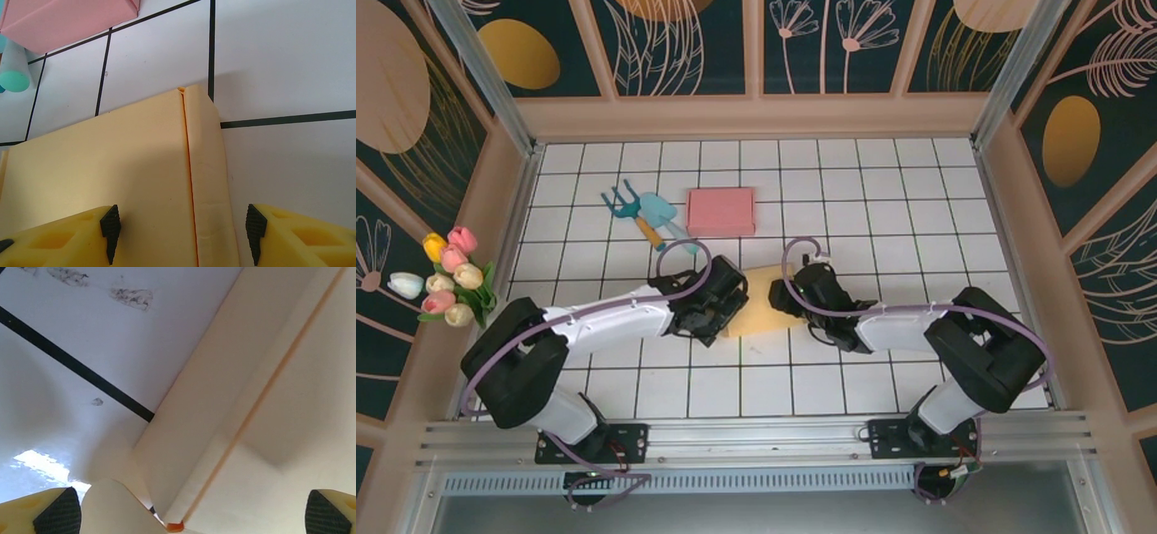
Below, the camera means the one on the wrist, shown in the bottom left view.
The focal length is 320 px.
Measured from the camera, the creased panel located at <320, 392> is 9.7 centimeters away.
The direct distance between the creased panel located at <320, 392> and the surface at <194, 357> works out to 4.6 centimeters.
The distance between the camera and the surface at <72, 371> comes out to 10.7 centimeters.
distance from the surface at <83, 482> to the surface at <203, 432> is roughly 5.7 centimeters
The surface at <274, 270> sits 10.0 centimeters from the camera.
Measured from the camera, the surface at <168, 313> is 11.2 centimeters away.
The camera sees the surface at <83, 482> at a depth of 12.5 centimeters.
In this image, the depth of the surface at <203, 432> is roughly 9.5 centimeters.
